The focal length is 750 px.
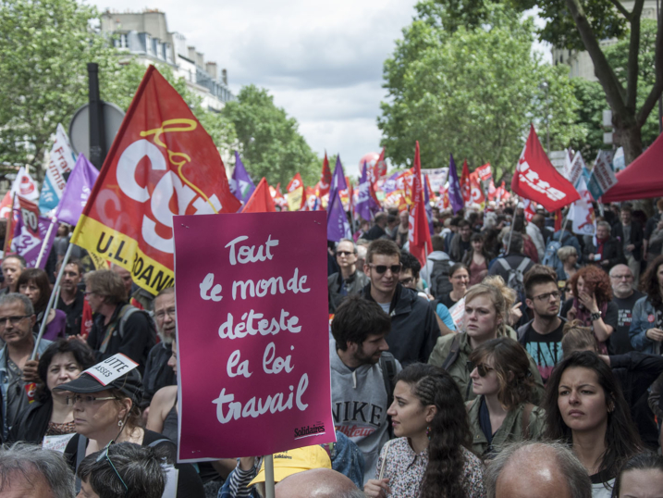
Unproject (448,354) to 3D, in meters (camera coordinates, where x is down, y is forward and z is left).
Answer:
(0.63, 4.51, -0.70)

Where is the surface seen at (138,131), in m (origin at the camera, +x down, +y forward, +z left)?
(-0.78, 5.00, 1.29)

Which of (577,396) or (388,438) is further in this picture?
(388,438)

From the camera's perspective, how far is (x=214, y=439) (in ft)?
7.88

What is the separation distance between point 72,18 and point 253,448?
37934 millimetres

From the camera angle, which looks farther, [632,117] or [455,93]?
[455,93]

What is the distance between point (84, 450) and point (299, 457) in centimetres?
108

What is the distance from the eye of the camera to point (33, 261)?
10.5 metres

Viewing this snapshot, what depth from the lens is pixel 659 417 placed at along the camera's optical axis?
4300mm

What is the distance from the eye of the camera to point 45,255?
9.36 meters

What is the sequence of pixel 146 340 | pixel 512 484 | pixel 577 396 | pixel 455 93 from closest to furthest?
pixel 512 484
pixel 577 396
pixel 146 340
pixel 455 93

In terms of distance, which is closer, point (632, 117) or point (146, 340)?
point (146, 340)

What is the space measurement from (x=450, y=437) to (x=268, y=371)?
3.20 ft

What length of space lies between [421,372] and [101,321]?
3258 millimetres

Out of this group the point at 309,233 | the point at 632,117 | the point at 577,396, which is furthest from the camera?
the point at 632,117

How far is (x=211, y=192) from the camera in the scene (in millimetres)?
5279

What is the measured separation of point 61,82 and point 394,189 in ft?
58.6

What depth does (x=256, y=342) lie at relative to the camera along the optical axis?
2513mm

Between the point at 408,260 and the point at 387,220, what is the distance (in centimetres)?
750

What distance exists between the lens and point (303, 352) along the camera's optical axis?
2.60 m

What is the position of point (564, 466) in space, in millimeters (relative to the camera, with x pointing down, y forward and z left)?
(659, 2294, -708)

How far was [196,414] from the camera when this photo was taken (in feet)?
7.84

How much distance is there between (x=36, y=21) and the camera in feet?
116
